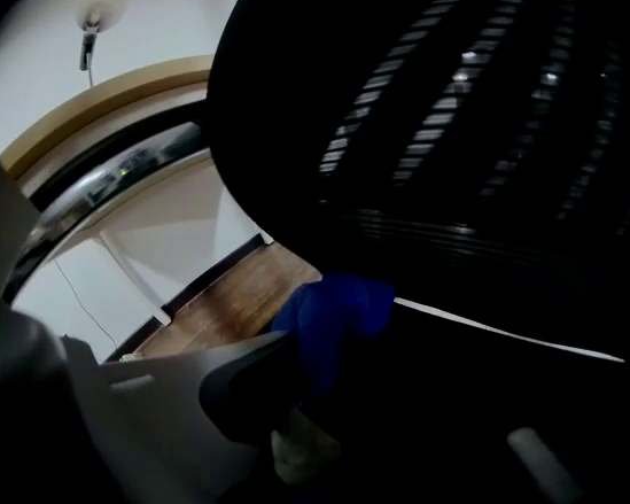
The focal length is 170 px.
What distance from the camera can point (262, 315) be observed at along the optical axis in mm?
799

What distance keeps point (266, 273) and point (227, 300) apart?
27.7cm

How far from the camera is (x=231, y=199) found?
108.7 cm

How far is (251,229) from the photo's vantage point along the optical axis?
126.4 cm

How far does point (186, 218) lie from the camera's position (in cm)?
91.2

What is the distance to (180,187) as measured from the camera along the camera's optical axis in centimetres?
83.8

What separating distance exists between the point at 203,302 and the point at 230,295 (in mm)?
205

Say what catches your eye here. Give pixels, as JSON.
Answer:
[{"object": "bunched blue cloth", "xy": [335, 313]}]

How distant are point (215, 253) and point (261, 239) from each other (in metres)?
0.36

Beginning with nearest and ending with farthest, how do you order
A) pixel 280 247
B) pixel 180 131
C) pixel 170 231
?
1. pixel 180 131
2. pixel 170 231
3. pixel 280 247

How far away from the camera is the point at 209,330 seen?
794 mm

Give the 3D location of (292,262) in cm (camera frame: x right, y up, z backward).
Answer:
(-14.3, -6.5, -107.2)

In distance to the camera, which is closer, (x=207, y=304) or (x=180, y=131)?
(x=180, y=131)

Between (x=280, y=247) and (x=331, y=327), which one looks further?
(x=280, y=247)

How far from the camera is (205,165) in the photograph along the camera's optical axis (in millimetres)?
900

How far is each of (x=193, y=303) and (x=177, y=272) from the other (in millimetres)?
224

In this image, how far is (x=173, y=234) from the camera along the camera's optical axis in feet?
2.88

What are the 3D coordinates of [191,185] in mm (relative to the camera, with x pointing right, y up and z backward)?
(-745, 387, -876)
